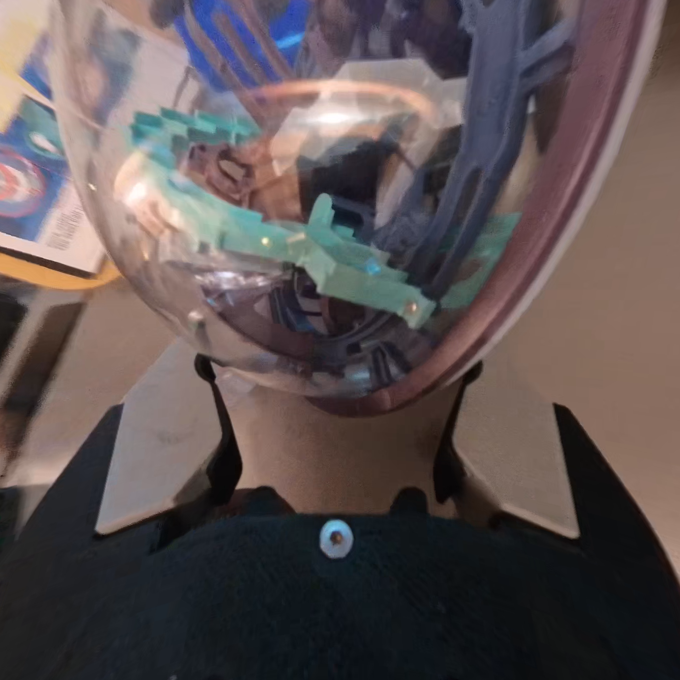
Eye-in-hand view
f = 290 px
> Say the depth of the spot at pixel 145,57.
Approximately 2.4 inches
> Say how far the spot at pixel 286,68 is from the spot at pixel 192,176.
Approximately 1.2 inches
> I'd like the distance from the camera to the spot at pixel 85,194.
Approximately 2.9 inches
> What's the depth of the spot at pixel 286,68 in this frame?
Approximately 2.3 inches
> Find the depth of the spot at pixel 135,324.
Approximately 11.7 inches
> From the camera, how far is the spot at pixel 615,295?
Approximately 5.0 inches
